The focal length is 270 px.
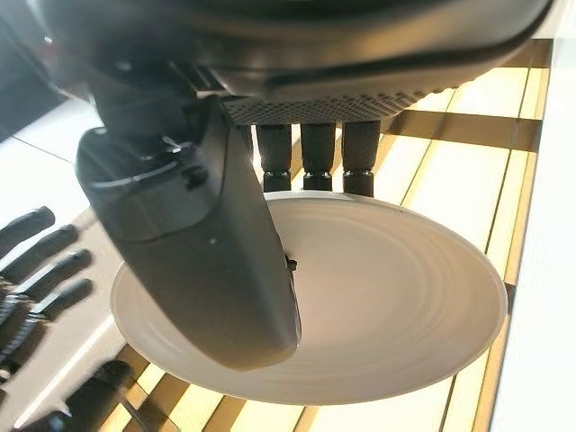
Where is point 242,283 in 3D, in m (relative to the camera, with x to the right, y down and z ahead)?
(-0.011, 0.015, 0.066)

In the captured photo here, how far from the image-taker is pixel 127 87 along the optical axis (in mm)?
46

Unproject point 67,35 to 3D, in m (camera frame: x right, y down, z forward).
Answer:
(-0.033, -0.028, 0.040)

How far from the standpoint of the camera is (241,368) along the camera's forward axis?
88 millimetres

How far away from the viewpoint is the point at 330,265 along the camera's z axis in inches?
5.36

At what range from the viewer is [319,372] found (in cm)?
19.9

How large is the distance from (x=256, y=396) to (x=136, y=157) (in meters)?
0.20

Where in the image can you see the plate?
[377, 306]

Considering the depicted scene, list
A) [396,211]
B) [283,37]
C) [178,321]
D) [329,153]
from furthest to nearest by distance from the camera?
[329,153]
[396,211]
[178,321]
[283,37]

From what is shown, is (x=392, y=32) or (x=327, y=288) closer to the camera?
(x=392, y=32)

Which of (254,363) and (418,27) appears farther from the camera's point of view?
(254,363)

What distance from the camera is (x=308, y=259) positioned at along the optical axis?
13.3cm

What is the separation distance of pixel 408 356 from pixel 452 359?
0.083 feet

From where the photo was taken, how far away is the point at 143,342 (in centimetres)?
16.9

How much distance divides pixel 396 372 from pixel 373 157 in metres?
0.15

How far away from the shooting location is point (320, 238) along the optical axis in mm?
120

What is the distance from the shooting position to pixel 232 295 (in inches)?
2.66

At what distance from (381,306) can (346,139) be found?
98 mm
